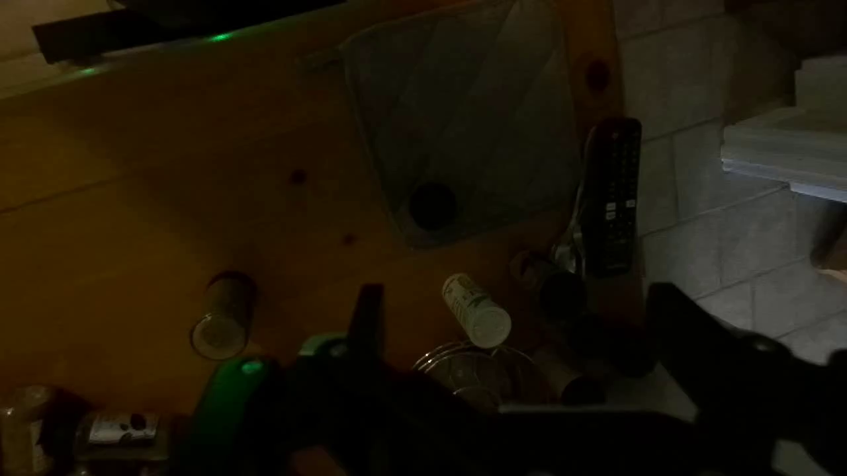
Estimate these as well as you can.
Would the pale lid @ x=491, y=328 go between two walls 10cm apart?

Yes

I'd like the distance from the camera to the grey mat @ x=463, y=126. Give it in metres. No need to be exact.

It's about 0.47m away.

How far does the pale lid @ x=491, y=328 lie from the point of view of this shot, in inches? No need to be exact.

The depth is 18in.

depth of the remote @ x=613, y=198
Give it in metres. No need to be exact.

Close to 0.53m.

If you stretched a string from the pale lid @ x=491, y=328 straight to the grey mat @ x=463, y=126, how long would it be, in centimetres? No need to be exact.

It comes to 19cm.

